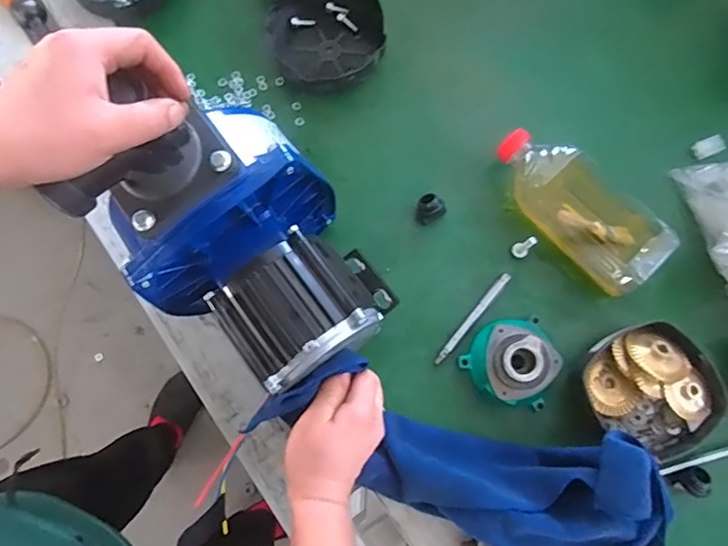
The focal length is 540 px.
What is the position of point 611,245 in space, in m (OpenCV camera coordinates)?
(0.290, -0.032, 0.633)

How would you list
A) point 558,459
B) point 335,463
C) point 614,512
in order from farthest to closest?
point 558,459, point 614,512, point 335,463

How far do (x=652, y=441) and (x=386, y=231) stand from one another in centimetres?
37.6

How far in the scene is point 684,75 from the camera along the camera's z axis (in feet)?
2.498

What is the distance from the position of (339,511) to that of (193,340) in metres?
0.287

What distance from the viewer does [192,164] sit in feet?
1.428

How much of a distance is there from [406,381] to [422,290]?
108 mm

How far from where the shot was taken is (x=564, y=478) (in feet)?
1.751

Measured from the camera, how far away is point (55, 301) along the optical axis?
4.511 ft

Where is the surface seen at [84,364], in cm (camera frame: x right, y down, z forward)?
(-70.6, 23.2, 136.7)

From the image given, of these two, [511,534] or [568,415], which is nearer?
[511,534]

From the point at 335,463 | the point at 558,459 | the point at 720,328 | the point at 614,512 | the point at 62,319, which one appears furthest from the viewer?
the point at 62,319

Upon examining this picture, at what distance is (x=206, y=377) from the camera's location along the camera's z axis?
62.3 centimetres

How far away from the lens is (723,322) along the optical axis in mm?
643

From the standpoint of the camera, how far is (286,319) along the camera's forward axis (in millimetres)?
468

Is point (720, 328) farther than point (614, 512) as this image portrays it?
Yes

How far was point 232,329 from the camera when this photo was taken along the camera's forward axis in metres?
0.493

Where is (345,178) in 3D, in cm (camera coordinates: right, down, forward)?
(-2.3, -11.8, 67.5)

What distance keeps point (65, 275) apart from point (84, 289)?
0.059m

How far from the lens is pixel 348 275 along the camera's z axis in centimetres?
50.2

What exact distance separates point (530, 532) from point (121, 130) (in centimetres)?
50.0

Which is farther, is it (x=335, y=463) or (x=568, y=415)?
(x=568, y=415)

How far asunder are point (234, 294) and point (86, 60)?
219mm
